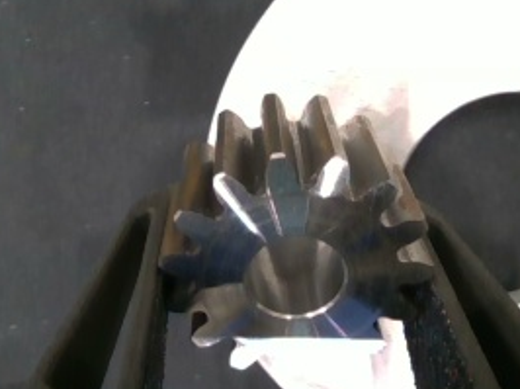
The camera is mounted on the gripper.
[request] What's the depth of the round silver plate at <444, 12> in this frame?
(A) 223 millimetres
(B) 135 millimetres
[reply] (B) 135 millimetres
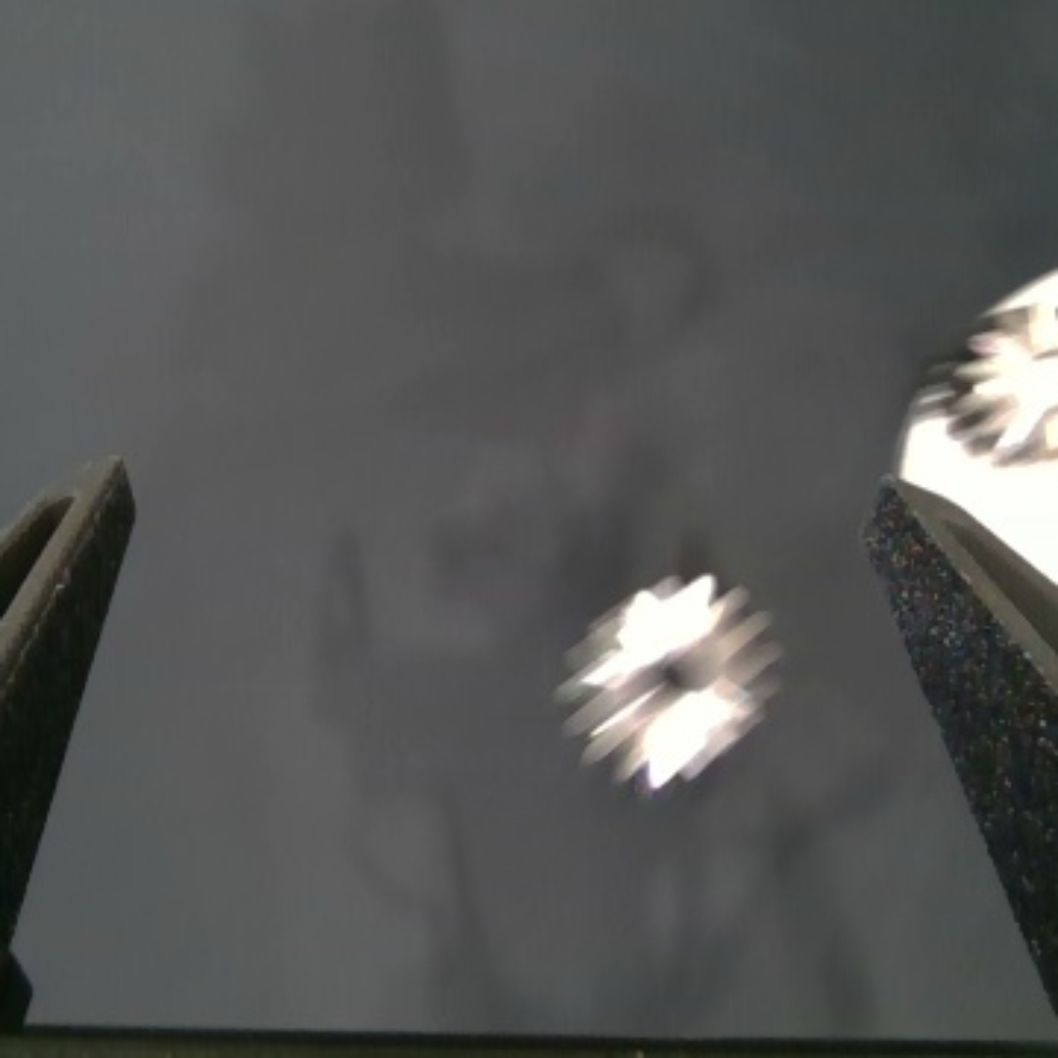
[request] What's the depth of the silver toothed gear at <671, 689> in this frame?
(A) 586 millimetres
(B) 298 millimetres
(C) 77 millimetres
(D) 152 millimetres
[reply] (B) 298 millimetres
